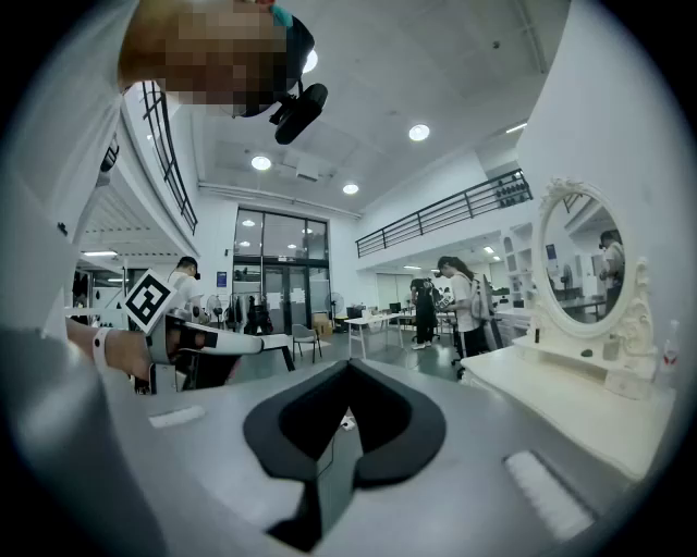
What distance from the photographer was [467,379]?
0.708 metres

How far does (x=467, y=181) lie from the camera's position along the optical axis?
130.99 inches

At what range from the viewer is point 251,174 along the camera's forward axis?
397.5 cm

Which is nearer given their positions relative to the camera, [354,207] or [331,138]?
[331,138]

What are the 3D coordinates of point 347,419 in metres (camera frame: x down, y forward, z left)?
(1.294, 1.235, -0.003)

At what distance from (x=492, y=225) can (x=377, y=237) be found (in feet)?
11.874

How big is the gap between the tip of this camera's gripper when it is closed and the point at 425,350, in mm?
3443

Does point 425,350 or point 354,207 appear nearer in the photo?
point 425,350

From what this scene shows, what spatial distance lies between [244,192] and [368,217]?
437.3cm

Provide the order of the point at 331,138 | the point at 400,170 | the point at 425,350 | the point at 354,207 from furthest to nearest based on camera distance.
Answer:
the point at 354,207
the point at 400,170
the point at 331,138
the point at 425,350

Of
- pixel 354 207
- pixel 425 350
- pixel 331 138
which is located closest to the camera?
pixel 425 350

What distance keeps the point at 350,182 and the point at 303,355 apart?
201.57 inches

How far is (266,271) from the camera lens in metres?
4.789

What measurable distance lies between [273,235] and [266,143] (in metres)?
2.745

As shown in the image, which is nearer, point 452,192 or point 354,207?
point 452,192

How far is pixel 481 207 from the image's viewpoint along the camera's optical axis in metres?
3.136

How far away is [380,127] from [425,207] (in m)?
2.447

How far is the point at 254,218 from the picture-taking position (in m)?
4.730

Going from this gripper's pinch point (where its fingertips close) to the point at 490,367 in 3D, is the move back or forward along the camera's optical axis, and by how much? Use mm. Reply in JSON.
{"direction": "forward", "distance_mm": 514}

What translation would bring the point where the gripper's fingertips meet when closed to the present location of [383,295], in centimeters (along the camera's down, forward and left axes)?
(63.3, 633.6, -144.9)

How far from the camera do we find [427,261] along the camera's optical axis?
5219 millimetres

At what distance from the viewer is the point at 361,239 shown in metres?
6.362

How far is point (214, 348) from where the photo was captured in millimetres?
153

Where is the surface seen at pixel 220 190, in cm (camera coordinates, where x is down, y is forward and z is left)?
(-255.2, 377.0, 370.7)

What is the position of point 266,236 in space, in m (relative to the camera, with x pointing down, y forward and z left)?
(-1.337, 4.896, 2.611)

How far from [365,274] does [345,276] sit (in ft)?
2.894

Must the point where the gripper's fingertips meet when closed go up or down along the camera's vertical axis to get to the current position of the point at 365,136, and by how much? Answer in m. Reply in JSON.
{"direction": "up", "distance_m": 3.614}
